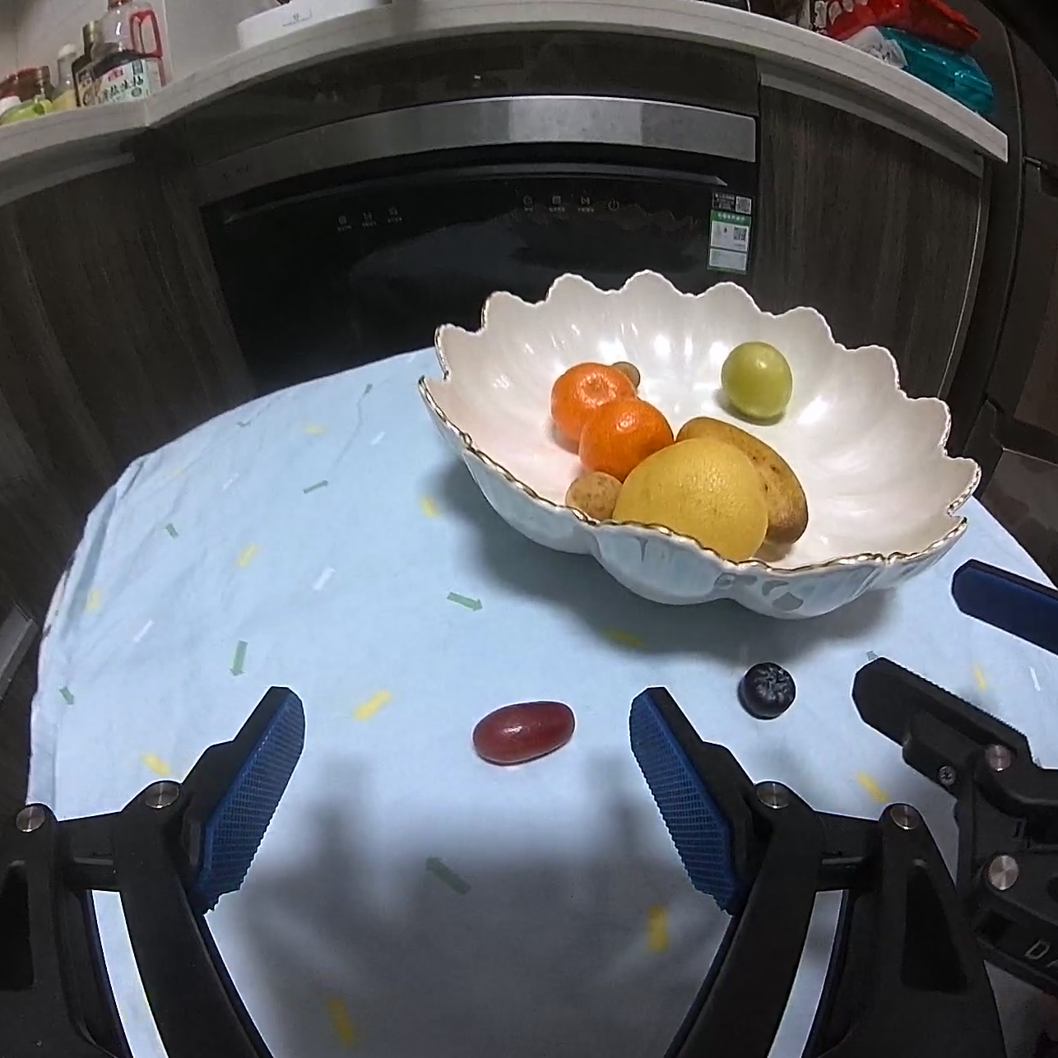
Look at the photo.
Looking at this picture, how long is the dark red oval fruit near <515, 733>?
Somewhere around 34 millimeters.
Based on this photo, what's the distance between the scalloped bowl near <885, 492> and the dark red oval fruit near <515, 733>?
The distance is about 229 millimeters.
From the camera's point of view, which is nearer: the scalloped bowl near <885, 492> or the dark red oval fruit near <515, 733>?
Closer: the dark red oval fruit
